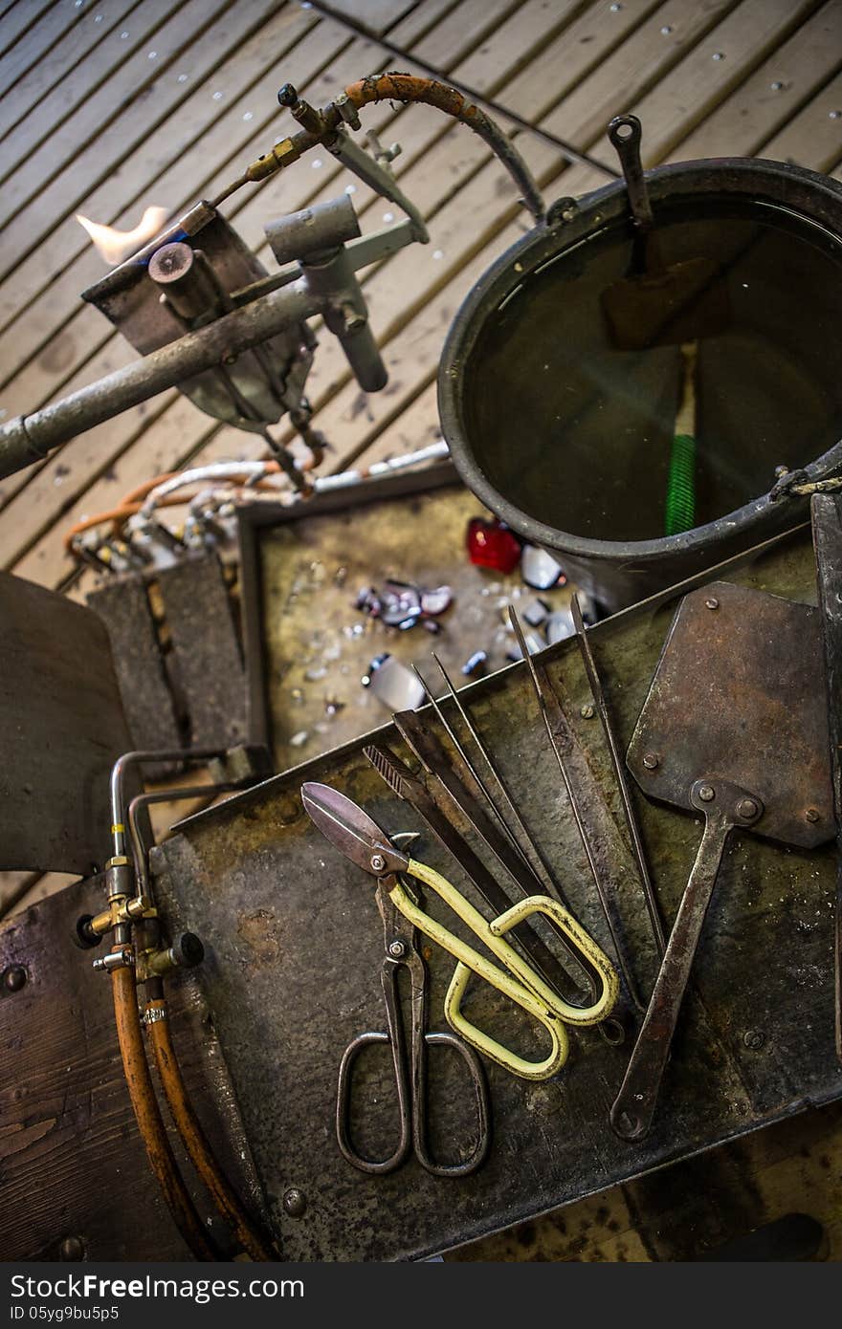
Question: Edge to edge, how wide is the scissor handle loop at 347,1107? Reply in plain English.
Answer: Measured across, the scissor handle loop at 347,1107 comes to 5 centimeters.

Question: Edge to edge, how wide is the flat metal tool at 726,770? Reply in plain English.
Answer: Measured across, the flat metal tool at 726,770 comes to 14 centimeters.

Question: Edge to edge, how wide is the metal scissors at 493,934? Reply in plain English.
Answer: Measured across, the metal scissors at 493,934 comes to 10 centimeters.

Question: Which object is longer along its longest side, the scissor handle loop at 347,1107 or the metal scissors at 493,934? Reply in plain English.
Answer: For the scissor handle loop at 347,1107 versus the metal scissors at 493,934, the larger object is the metal scissors.

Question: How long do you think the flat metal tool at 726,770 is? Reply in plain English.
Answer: Tip to tip, the flat metal tool at 726,770 measures about 38 centimeters.

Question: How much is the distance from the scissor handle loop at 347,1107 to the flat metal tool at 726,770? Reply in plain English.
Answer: Taking depth into account, the scissor handle loop at 347,1107 and the flat metal tool at 726,770 are 36 centimeters apart.

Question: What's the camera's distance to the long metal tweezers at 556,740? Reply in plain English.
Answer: Measured from the camera, the long metal tweezers at 556,740 is 110 centimeters away.

